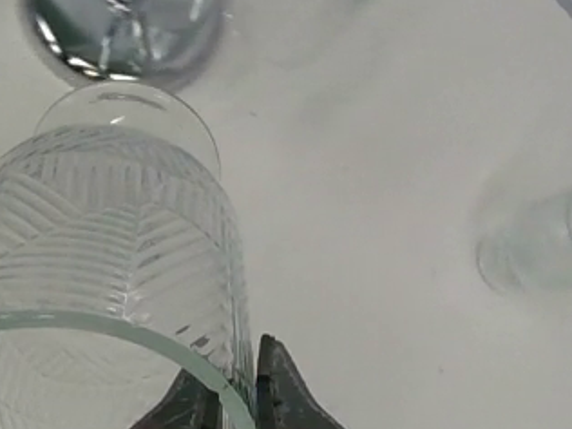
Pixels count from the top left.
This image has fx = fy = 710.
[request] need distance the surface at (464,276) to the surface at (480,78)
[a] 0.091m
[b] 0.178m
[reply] [b] 0.178m
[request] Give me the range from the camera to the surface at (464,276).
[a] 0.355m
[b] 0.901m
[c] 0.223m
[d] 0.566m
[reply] [d] 0.566m
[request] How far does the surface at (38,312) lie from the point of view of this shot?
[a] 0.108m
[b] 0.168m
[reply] [a] 0.108m
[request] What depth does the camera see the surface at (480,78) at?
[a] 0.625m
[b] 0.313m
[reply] [a] 0.625m
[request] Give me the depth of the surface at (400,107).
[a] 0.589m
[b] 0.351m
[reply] [a] 0.589m
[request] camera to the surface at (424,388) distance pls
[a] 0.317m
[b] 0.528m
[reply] [b] 0.528m
